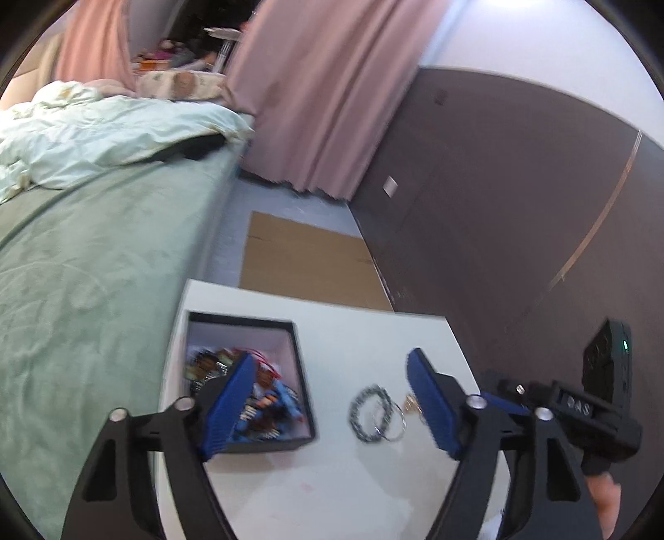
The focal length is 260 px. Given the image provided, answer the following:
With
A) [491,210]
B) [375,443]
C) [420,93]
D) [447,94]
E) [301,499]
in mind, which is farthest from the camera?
[420,93]

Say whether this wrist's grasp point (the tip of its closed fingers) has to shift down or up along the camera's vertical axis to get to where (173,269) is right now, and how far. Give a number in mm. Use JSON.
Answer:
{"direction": "up", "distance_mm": 55}

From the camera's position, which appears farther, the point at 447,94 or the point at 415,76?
the point at 415,76

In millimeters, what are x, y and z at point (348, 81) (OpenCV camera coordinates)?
(94, -1164, 1119)

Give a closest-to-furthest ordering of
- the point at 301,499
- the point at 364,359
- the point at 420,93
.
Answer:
the point at 301,499 → the point at 364,359 → the point at 420,93

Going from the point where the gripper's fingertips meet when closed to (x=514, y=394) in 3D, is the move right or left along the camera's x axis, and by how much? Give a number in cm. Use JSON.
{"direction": "right", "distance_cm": 14.3}

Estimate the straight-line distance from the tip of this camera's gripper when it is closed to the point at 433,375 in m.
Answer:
0.057

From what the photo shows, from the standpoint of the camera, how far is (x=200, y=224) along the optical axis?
40.9 cm

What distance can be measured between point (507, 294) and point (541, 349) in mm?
208

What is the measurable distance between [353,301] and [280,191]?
0.969m

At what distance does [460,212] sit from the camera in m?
0.867

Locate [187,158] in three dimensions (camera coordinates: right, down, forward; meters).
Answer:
(-0.387, -0.336, 0.541)

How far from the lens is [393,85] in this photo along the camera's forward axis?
117.0cm

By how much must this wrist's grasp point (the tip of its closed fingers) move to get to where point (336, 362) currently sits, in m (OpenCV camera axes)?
(0.006, 0.061, 0.173)

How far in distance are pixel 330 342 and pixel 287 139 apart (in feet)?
4.671

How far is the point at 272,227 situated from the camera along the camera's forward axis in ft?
4.144

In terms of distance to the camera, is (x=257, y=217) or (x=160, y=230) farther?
(x=257, y=217)

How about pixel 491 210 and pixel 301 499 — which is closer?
pixel 301 499

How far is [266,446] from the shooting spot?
0.537 ft

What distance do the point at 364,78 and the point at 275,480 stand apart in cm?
168.3

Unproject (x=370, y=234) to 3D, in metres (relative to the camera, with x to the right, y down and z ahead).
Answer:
(0.226, -0.295, 1.474)

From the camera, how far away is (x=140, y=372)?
0.191 meters

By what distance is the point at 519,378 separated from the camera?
1.790 ft

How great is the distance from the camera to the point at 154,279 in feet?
0.890

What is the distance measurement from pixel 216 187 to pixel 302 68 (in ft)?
3.768

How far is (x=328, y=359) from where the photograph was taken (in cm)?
30.1

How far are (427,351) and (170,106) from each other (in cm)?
108.9
